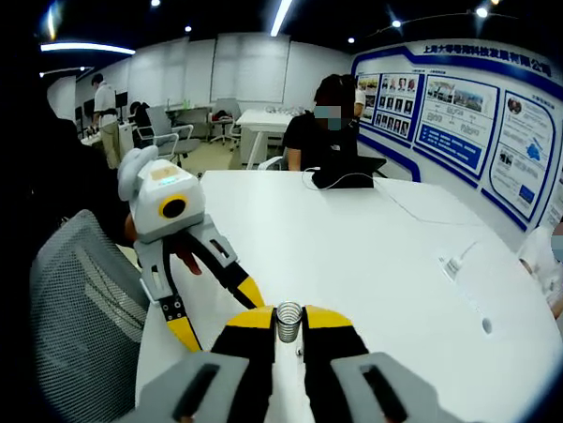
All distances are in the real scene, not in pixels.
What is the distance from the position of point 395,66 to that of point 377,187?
320.9 centimetres

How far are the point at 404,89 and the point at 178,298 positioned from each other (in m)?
3.44

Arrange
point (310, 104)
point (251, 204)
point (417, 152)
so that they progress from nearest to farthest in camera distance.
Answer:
point (251, 204) < point (417, 152) < point (310, 104)

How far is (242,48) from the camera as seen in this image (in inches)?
125.28

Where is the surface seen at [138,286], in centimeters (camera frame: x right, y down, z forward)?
(-21.9, 11.2, 22.5)

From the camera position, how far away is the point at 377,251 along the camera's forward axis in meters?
0.37

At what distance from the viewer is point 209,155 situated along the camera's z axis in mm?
3286

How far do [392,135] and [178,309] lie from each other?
342.1cm

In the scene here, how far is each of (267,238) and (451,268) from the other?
411 millimetres

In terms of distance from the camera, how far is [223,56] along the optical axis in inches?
126.90

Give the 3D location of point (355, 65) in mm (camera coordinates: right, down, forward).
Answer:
(1679, -3434, 3439)

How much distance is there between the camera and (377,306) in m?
0.26

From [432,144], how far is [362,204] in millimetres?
2302

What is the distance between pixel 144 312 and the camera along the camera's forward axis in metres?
0.23

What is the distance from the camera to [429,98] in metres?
1.73

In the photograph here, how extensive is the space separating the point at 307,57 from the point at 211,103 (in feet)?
7.96

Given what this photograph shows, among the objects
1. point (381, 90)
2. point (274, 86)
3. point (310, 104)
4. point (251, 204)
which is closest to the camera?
point (251, 204)

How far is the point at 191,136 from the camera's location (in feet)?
13.16

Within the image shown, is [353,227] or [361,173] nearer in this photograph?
[353,227]

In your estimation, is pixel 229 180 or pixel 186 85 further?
pixel 186 85

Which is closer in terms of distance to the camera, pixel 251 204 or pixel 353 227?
pixel 353 227

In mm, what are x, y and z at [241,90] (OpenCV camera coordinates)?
(-915, -2668, 3717)

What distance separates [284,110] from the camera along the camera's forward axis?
359.5cm
